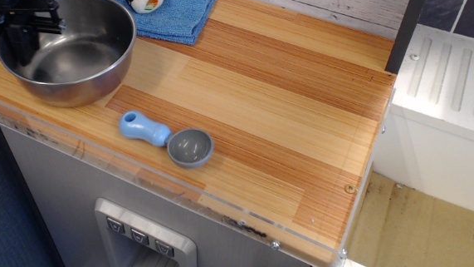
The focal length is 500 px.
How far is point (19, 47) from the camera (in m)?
0.456
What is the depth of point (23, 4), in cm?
43.3
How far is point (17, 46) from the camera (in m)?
0.455
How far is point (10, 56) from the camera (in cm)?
48.0
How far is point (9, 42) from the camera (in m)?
0.476
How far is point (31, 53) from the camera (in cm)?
47.7
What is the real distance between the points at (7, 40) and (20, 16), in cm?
4.4
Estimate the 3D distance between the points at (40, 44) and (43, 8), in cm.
6.4
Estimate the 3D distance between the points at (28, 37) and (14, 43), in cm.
1.5
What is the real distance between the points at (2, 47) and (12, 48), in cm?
1.8
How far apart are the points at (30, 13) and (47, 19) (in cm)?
1.8
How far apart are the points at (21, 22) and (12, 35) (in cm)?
1.6
